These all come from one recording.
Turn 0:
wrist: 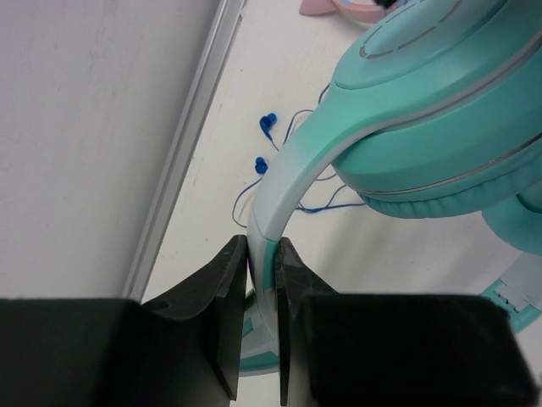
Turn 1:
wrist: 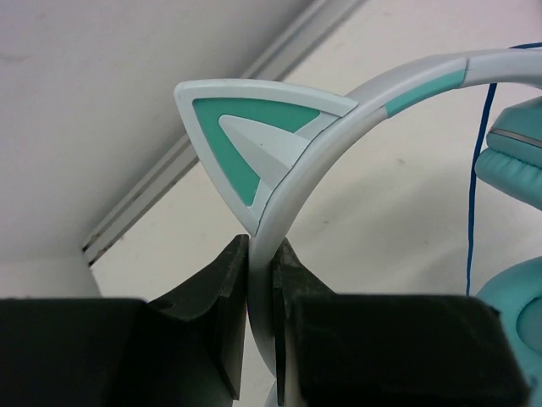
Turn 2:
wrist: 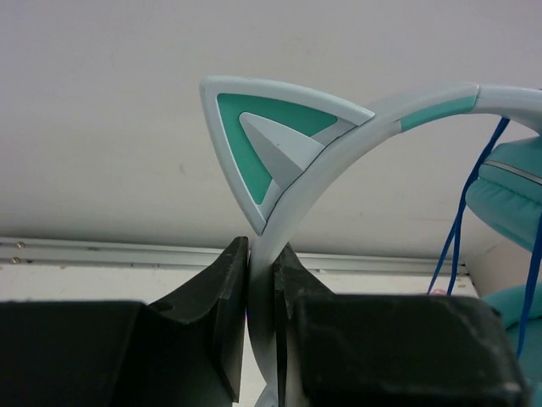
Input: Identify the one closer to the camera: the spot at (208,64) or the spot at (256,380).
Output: The spot at (208,64).
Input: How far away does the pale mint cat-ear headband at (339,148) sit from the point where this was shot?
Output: 101 mm.
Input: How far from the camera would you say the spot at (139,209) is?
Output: 604 mm.
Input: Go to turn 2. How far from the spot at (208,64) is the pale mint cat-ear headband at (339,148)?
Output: 346 mm.
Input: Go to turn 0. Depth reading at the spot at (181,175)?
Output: 517 mm.
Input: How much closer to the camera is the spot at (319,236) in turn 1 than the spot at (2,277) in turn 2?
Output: 172 mm.
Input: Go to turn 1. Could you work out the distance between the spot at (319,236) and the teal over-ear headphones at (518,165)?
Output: 257 mm.
